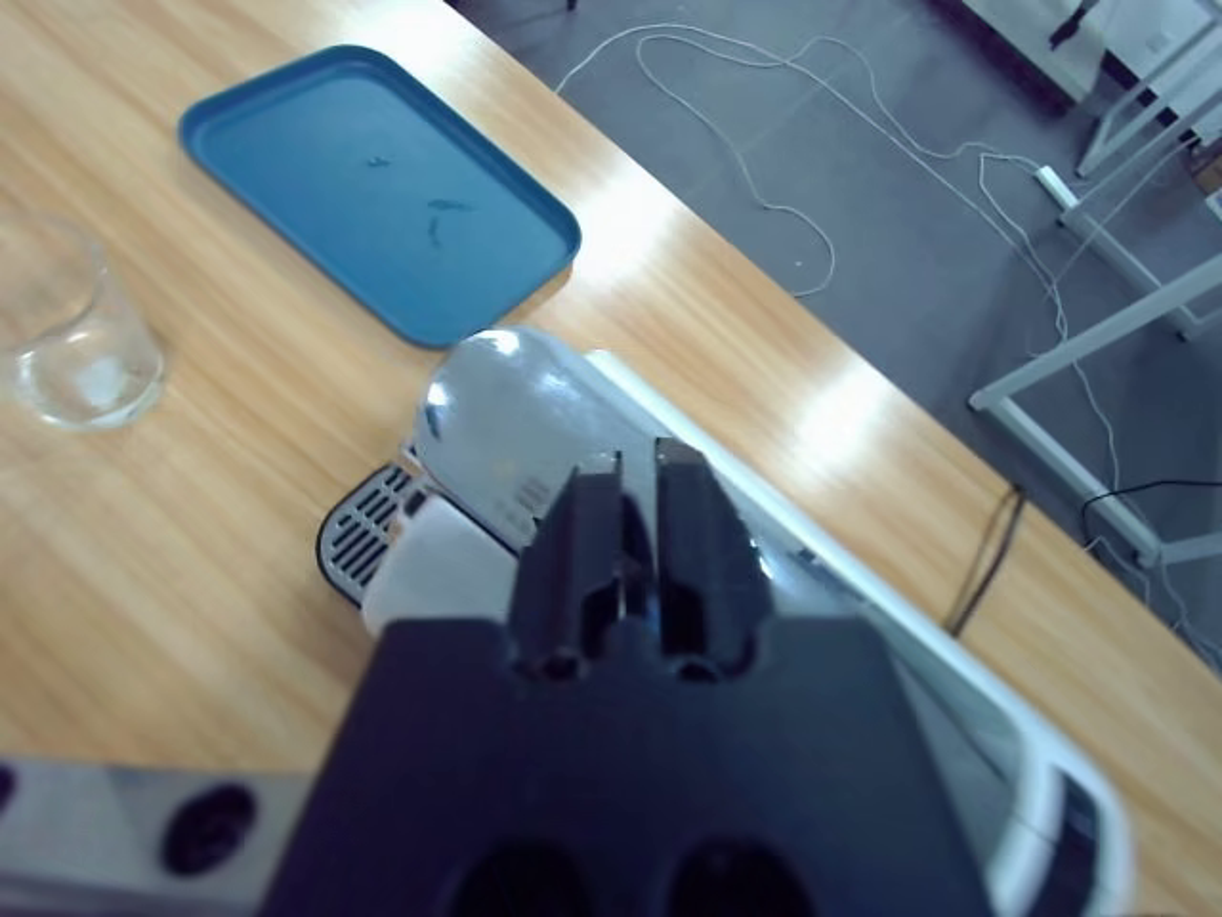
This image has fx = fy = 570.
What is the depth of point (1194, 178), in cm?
285.1
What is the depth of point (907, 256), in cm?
181.8
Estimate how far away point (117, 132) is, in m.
0.348
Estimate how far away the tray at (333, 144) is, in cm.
39.0
